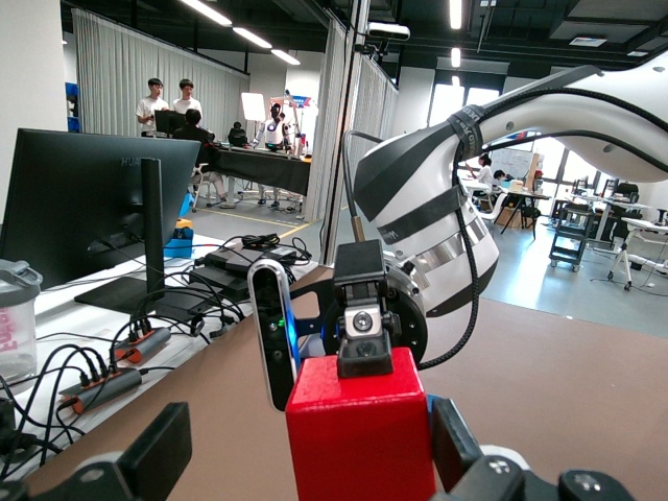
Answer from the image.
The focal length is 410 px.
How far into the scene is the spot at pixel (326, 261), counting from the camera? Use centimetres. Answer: 146.5 cm
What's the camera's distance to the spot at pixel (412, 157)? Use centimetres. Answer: 41.6 cm
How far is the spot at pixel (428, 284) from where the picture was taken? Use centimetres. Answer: 43.2 cm
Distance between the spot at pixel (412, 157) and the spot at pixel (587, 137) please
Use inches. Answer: 7.2 in
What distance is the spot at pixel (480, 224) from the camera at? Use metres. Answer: 0.447 m
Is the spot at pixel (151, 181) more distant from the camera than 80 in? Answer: no
